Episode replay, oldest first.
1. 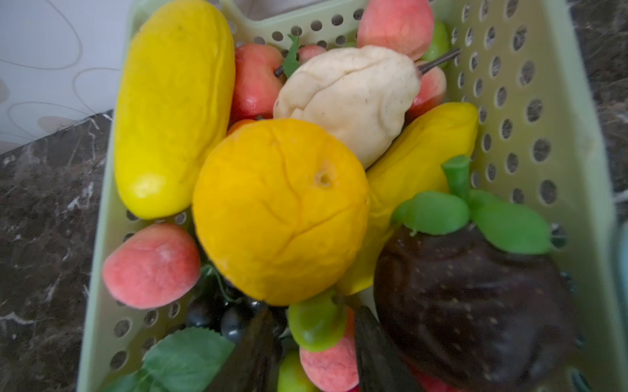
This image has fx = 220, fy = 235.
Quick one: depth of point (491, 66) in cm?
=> 10.4 cm
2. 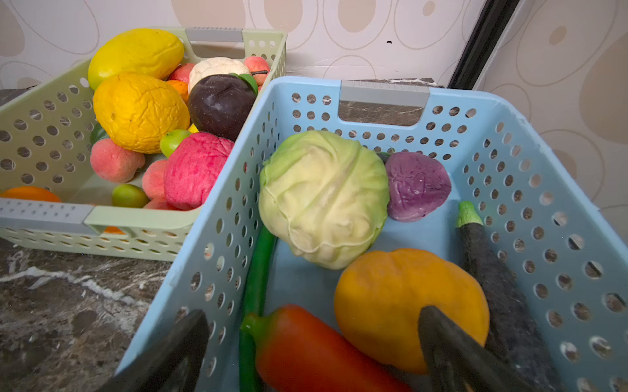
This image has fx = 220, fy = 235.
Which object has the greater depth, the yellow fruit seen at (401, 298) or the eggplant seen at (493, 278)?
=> The eggplant
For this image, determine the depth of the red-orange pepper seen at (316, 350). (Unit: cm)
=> 11.4 cm
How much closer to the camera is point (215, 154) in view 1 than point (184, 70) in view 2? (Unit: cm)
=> 21.6 cm
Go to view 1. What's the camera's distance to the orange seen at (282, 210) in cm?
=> 7.6 cm
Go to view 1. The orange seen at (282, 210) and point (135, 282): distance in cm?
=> 8.4 cm
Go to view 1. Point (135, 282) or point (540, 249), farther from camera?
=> Point (135, 282)
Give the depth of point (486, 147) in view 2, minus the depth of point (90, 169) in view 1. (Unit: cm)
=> -5.2 cm
